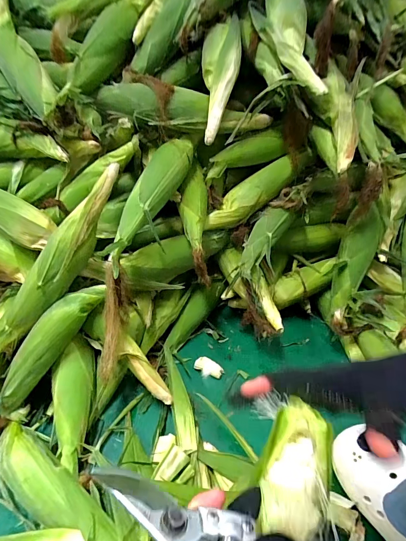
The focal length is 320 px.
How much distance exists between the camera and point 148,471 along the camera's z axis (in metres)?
0.468

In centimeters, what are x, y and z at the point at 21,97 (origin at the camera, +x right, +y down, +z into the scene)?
(-35.4, -33.9, 62.3)

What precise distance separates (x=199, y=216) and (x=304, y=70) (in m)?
0.291

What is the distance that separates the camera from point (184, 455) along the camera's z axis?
47.1cm

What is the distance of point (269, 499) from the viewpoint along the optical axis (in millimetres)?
197

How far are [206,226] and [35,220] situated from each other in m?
0.312

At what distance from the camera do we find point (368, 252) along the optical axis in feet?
2.112

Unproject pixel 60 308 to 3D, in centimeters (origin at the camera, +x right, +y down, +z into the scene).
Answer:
(-22.7, 6.1, 50.9)

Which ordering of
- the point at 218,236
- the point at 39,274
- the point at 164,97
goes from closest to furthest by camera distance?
the point at 39,274
the point at 164,97
the point at 218,236

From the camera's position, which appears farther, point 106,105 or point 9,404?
point 106,105

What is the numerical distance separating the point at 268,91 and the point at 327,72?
10.7 centimetres

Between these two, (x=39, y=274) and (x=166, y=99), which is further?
(x=166, y=99)

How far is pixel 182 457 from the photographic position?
46.8cm

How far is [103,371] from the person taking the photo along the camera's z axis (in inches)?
20.10

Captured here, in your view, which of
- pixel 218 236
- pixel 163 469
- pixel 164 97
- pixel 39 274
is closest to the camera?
pixel 163 469

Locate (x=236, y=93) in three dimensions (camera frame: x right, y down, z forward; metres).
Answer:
(0.072, -0.383, 0.690)

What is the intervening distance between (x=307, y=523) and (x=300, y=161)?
2.037ft

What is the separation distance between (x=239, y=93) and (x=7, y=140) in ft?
1.576

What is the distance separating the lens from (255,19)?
583 millimetres

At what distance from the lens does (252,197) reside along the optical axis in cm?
63.4

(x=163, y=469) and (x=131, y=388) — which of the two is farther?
(x=131, y=388)

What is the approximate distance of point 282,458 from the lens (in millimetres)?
226

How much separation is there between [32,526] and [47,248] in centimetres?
40.1
